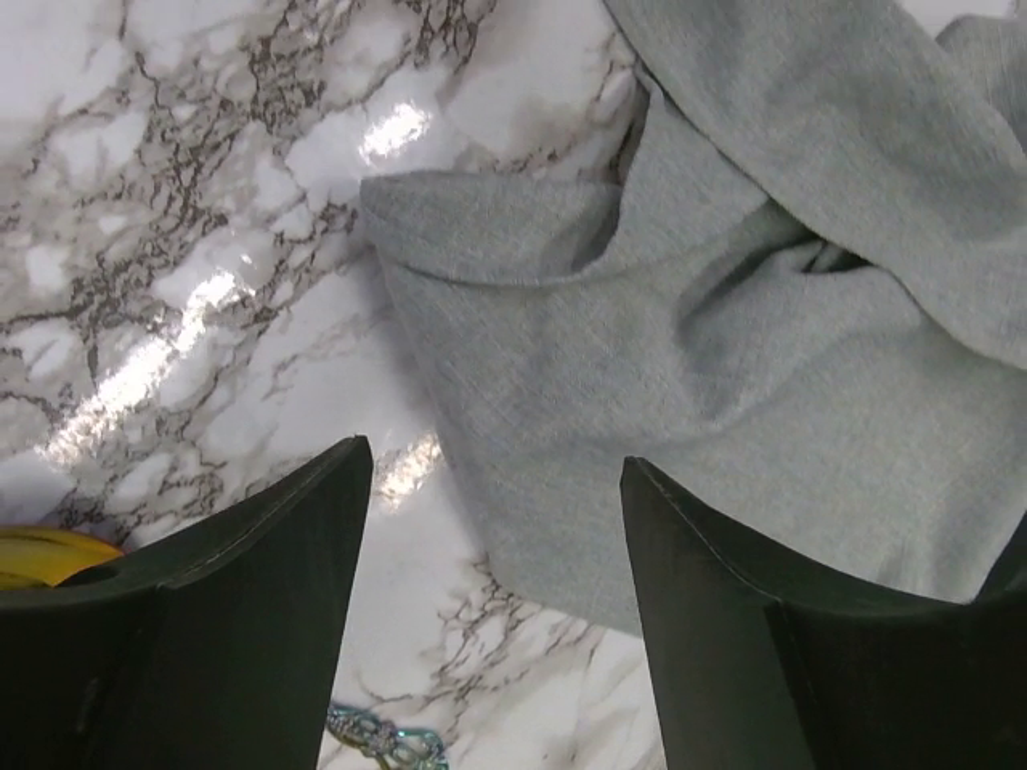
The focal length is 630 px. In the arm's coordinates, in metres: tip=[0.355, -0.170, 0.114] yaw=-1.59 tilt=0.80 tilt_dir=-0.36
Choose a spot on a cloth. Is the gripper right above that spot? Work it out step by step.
Cloth: pixel (782, 316)
Where the gripper would land: (419, 411)
Gap right in the picture: about 0.132 m
Gap up in the picture: about 0.035 m
Picture right, in the arm's axes = (cos(yaw), sin(yaw)) = (cos(-1.59), sin(-1.59)) = (-0.019, -1.000)
Picture up, in the arm's axes = (-sin(yaw), cos(yaw)) = (1.000, -0.019)
Move = gap right * picture right + gap up * picture up = 0.132 * (-0.019, -1.000) + 0.035 * (1.000, -0.019) = (0.032, -0.133) m
New position = tip + move = (0.355, -0.170) + (0.032, -0.133) = (0.387, -0.303) m
Length of the move = sqrt(0.032^2 + (-0.133)^2) = 0.137 m
Lined up (within 0.02 m)? 0.137 >= 0.02, so no
